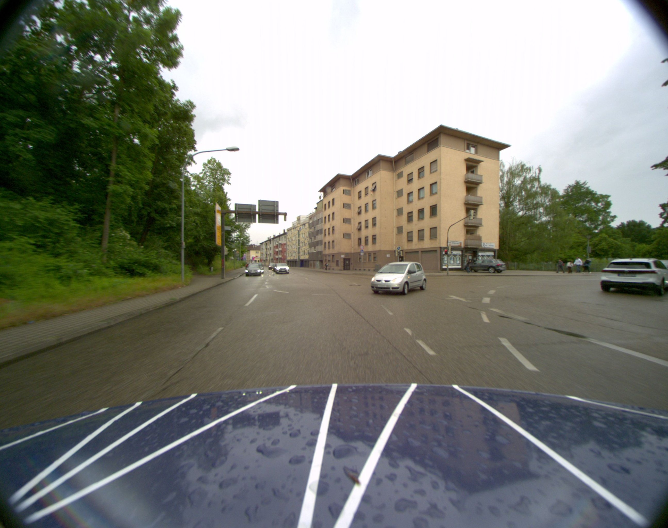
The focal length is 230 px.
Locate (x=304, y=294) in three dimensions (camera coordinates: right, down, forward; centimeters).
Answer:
(-158, 140, 1203)

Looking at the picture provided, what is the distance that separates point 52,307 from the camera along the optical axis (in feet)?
23.2

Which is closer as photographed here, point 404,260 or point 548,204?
point 404,260

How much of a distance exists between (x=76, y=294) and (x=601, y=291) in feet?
74.7

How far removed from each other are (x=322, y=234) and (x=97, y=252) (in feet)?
148

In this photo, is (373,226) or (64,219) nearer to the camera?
(64,219)

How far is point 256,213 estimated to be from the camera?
22777 millimetres

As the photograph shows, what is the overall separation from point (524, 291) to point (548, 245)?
35.3 m

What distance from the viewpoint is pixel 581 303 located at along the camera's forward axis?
31.7 feet

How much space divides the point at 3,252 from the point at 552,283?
2996cm

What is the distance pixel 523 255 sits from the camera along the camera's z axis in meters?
41.4

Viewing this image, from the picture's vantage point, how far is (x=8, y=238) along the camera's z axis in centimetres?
982

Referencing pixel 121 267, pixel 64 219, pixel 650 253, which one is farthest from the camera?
pixel 650 253

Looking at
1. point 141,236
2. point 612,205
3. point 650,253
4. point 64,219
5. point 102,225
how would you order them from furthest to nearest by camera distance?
point 612,205
point 650,253
point 141,236
point 102,225
point 64,219

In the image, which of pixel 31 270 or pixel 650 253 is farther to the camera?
pixel 650 253

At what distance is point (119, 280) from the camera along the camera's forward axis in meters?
11.9

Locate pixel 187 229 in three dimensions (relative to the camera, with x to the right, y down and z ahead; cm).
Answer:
(-1316, -334, 2085)

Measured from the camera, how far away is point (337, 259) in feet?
144

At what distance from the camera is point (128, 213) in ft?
111

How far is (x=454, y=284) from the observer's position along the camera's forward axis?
652 inches

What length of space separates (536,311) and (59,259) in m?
20.3

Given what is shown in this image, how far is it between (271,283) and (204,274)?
12893 mm

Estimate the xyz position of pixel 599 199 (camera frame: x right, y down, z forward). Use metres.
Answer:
(85.16, -21.71, 75.62)
